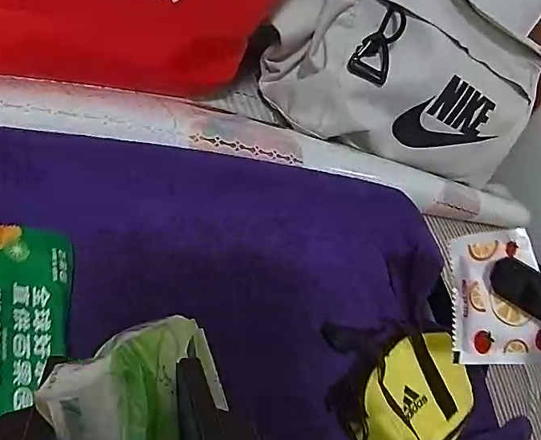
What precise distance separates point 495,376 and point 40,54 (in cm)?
42.6

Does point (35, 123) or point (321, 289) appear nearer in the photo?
point (35, 123)

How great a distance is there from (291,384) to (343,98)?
215 millimetres

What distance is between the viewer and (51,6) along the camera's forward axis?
24.8cm

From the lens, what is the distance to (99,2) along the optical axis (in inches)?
10.18

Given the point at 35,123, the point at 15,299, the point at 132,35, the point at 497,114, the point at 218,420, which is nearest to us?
the point at 218,420

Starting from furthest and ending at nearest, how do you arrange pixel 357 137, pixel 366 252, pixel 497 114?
pixel 497 114
pixel 357 137
pixel 366 252

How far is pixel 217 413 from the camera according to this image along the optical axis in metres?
0.094

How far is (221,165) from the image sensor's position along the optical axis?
276mm

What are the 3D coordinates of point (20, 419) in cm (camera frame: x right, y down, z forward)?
(-4.8, 4.1, 8.4)

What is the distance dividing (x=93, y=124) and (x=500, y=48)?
1.272 feet

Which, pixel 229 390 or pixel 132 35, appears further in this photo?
pixel 132 35

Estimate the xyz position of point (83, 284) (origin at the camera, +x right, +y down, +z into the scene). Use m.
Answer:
(-0.087, 0.031, 0.218)

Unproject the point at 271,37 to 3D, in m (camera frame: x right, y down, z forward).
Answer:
(0.007, -0.140, 0.365)

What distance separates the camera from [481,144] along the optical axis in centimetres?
45.2

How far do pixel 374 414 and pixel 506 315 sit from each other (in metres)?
0.083

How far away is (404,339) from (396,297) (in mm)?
42

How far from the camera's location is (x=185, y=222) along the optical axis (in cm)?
26.8

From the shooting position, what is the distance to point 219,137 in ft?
0.941

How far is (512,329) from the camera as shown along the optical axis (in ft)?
0.735

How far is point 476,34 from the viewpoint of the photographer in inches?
15.53

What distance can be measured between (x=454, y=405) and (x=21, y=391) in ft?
0.816

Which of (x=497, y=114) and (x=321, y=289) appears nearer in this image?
(x=321, y=289)
